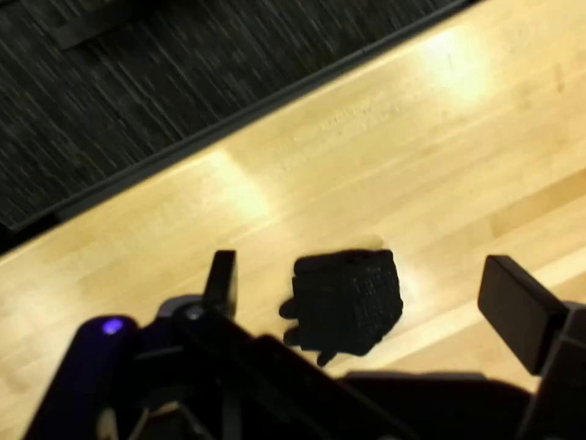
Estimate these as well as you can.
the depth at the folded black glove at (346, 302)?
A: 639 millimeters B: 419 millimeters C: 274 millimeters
B
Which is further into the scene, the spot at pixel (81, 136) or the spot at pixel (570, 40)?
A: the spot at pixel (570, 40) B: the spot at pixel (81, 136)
B
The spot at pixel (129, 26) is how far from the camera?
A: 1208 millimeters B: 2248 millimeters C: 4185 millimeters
A
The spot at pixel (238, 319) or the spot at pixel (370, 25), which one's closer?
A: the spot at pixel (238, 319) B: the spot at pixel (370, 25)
A
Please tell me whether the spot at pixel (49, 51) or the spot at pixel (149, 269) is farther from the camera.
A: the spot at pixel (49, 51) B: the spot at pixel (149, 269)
A
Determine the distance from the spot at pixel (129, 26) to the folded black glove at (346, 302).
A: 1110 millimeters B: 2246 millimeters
A
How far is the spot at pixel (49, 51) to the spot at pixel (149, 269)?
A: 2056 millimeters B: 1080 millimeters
B
